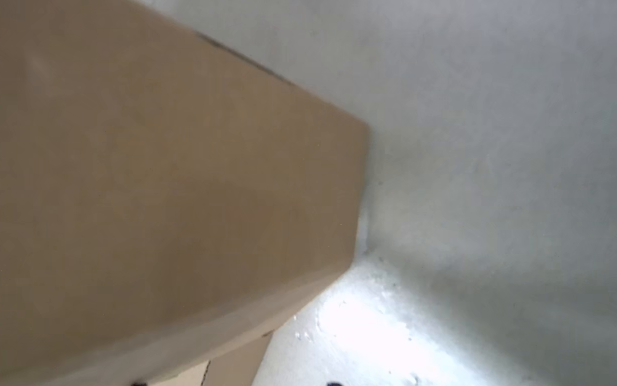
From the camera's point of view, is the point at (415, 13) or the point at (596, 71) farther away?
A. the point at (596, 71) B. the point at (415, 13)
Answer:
B
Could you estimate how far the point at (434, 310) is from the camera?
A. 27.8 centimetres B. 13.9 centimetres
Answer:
B
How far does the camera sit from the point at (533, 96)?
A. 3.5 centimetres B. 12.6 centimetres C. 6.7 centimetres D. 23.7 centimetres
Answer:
B
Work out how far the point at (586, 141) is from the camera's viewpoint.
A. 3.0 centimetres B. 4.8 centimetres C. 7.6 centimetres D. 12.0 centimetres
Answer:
D
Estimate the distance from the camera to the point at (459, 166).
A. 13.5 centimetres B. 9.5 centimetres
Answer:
A
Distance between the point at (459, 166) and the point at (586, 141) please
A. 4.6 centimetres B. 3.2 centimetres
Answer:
B
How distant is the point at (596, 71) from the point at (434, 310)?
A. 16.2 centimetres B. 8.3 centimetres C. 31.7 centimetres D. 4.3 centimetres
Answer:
B
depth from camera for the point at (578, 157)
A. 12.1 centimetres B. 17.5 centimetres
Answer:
A
